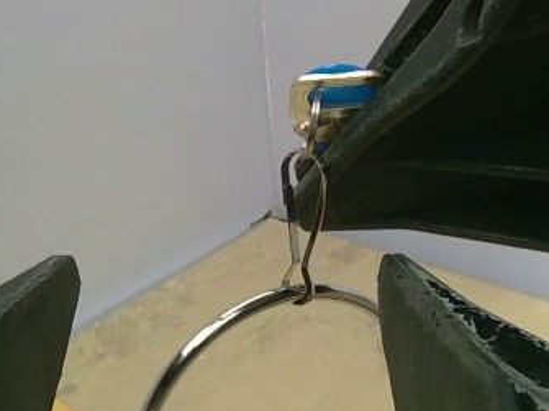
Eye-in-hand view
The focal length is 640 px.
<question>Could you check if point [366, 53] is closer to the camera than 40 centimetres?</question>
<answer>nope</answer>
<question>Say the depth of point [89, 277]. (in centimetres)</question>
<answer>about 75.2 centimetres</answer>
<question>Depth reading at point [254, 410], in centimetres?</question>
<answer>about 58.9 centimetres</answer>
<question>How far does point [113, 234] sit from point [366, 53], in centimetres?</question>
<answer>about 38.3 centimetres</answer>
